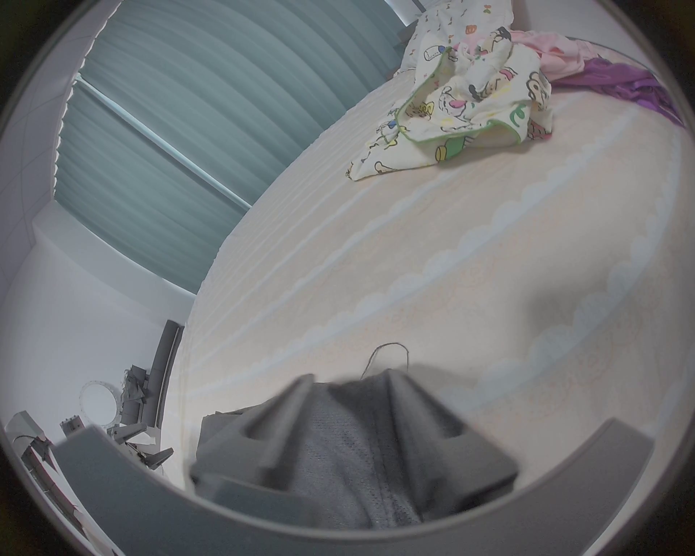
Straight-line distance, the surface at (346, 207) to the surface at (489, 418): 24.3 cm.
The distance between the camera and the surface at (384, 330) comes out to 12.1 cm.
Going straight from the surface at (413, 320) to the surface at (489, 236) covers 7.4 cm.
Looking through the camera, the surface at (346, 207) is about 23.4 cm away.
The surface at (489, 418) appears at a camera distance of 6.1 cm.
